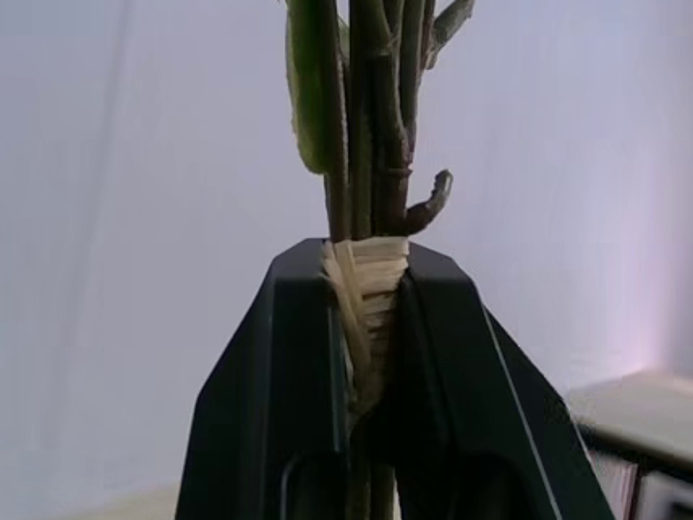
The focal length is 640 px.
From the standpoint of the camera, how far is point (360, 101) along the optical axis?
0.285 ft

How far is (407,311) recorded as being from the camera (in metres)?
0.077

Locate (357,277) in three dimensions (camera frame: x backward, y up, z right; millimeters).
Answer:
(-81, -2, 1)

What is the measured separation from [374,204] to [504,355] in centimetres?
2.9

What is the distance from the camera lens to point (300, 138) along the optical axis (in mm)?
87

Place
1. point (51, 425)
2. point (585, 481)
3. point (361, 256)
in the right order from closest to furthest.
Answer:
point (585, 481) < point (361, 256) < point (51, 425)

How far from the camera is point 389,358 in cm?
7.9

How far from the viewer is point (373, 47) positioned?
0.280 ft

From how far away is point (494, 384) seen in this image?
67 mm

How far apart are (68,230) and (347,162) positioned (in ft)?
1.690

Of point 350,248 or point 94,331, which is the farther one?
point 94,331

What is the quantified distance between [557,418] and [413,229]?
0.110 ft

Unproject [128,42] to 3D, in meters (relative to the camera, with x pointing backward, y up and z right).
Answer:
(-0.545, 0.193, -0.193)

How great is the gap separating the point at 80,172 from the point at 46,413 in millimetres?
219

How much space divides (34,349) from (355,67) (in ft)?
1.781

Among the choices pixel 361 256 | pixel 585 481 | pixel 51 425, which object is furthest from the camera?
pixel 51 425

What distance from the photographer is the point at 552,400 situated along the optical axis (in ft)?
0.223

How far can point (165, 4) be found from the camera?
0.563 meters

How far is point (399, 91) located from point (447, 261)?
0.024 m

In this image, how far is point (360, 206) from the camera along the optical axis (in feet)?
0.287

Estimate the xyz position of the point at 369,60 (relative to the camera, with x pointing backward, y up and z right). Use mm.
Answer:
(-86, 27, 3)

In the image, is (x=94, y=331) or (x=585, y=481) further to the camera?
(x=94, y=331)
